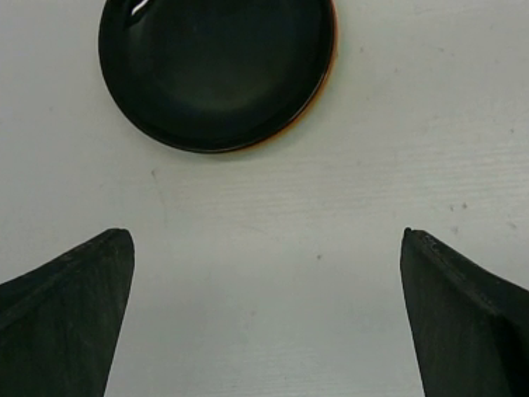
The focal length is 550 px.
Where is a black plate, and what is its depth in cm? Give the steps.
Location: (218, 30)
Opposite edges: (98, 37), (334, 37)
Span in pixels = 334 - 98 = 236 px
Real span: about 15.0 cm
Depth = focal length * real span / span in pixels = 550 * 15.0 / 236 = 35.0 cm
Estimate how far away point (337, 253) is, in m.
0.342
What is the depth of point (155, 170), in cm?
36.4
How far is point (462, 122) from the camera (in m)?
0.338
